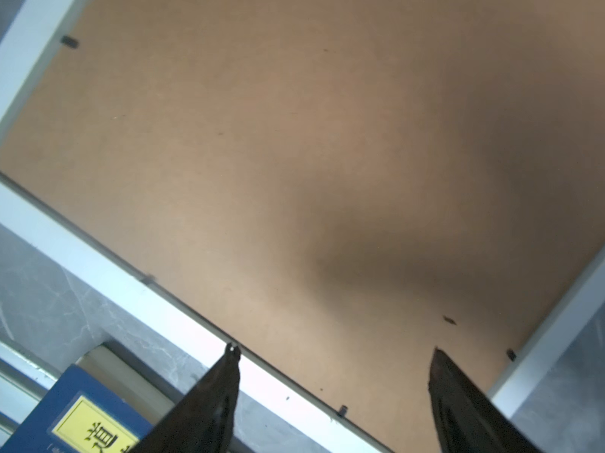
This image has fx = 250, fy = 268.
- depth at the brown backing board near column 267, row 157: 143 millimetres.
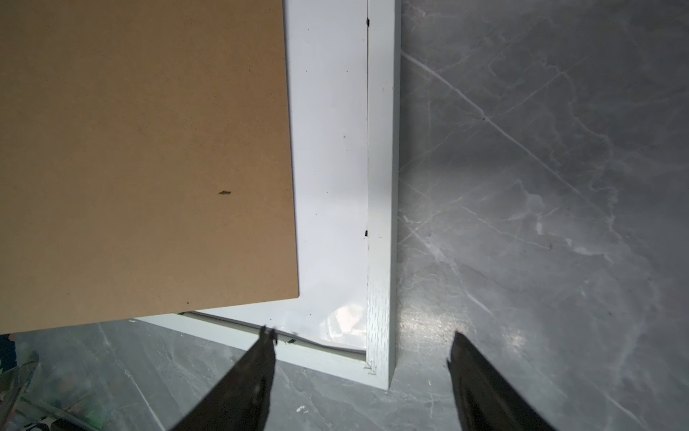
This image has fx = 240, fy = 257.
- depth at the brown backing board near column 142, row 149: 178 millimetres.
